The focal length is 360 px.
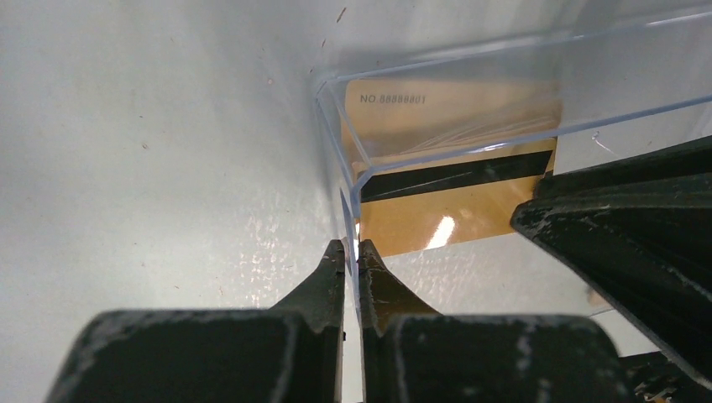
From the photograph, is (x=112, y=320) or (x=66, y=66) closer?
(x=112, y=320)

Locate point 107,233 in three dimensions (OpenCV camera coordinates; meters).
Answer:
(-0.099, 0.012, 0.140)

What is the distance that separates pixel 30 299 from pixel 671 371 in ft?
1.969

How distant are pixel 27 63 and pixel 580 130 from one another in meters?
0.212

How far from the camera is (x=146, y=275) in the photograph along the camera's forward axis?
6.19 inches

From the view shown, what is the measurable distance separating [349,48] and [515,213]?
0.302ft

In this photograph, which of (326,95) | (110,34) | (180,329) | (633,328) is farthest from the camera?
(633,328)

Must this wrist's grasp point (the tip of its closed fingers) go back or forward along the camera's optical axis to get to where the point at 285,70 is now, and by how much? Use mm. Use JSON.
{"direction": "back", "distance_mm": 28}

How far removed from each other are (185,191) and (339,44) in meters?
0.079

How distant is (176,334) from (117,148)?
0.115 m

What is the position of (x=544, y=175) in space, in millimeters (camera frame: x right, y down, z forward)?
(85, -12, 164)

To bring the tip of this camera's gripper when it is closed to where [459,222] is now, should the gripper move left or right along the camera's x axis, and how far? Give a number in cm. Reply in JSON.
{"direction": "right", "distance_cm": 4.8}

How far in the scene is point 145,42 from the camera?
4.19 inches

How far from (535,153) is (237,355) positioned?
15.8 centimetres

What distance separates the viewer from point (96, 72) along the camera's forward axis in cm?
10.7

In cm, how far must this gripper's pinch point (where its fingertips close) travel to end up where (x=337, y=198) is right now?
2.4

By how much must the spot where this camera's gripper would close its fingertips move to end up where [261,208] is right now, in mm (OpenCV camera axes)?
(-39, -16, 3)

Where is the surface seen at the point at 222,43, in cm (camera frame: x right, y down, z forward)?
(-4.2, -4.9, 11.2)

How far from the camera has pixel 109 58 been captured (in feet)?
0.348

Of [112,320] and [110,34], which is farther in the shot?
[110,34]

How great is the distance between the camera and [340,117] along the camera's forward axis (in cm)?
13.4

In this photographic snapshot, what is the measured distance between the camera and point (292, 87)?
0.125 metres

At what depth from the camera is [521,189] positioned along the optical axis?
0.165 m

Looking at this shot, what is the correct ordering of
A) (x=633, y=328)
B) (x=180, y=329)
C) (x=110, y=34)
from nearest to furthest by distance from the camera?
1. (x=180, y=329)
2. (x=110, y=34)
3. (x=633, y=328)

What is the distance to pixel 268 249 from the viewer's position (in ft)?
0.546

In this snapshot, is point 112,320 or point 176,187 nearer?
point 112,320

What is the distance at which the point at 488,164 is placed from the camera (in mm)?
155
